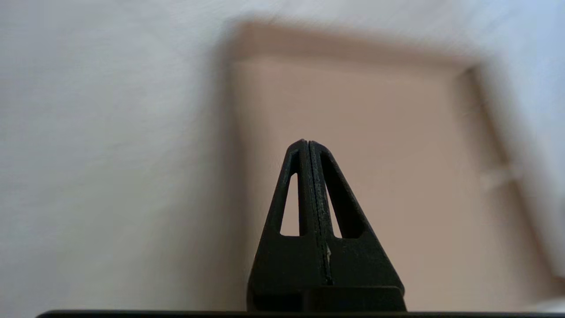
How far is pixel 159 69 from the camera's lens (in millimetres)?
254

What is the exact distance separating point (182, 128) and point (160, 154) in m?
0.03

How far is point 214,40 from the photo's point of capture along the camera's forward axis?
0.27m

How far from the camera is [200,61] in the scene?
0.27 m

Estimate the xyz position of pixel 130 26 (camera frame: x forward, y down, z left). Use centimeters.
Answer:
(24.1, -11.5, 12.7)

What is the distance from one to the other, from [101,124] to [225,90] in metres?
0.11

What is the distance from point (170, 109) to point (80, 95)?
0.07 meters

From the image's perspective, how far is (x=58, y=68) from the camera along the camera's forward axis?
222 mm

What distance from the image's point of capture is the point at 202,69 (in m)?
0.27

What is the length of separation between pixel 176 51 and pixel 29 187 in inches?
6.24

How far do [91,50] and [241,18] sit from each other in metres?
0.14

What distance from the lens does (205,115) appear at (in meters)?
0.27

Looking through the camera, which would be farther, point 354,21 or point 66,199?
point 354,21

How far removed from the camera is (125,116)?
0.800ft

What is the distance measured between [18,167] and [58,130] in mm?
37

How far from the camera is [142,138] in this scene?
0.25 m

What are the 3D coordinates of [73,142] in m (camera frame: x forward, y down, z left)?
(0.229, -0.017, 0.167)

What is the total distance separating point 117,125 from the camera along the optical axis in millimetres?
242

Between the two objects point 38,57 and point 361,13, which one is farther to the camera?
point 361,13

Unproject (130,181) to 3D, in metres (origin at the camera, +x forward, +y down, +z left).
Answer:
(0.239, 0.015, 0.126)

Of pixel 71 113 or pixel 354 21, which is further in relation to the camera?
pixel 354 21
